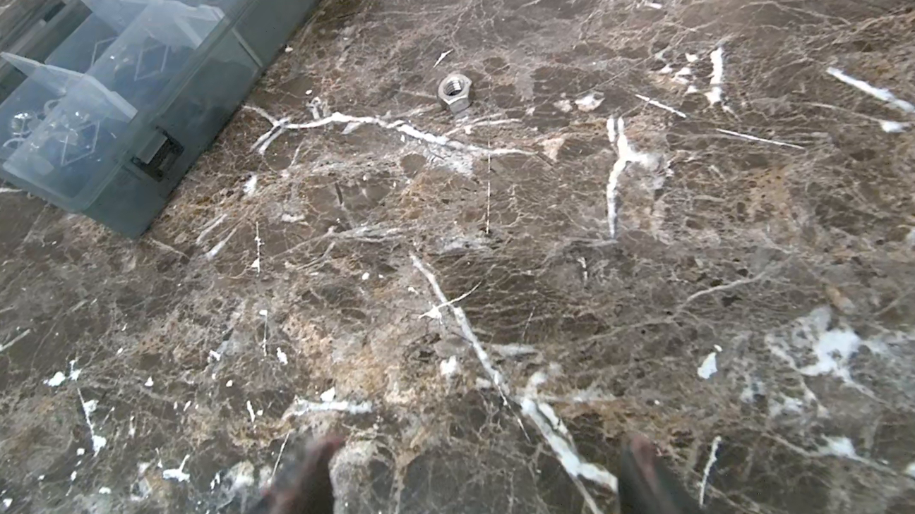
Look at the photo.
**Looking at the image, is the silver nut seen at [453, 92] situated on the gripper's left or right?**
left

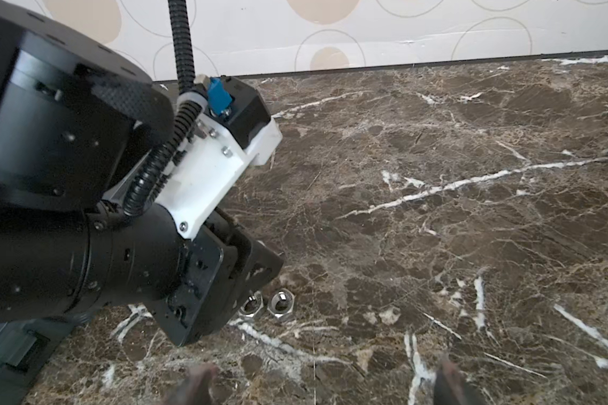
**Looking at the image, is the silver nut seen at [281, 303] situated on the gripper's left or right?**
left

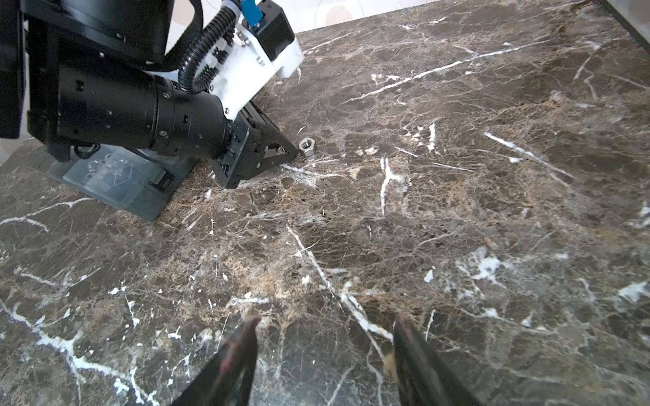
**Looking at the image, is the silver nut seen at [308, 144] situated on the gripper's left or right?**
left

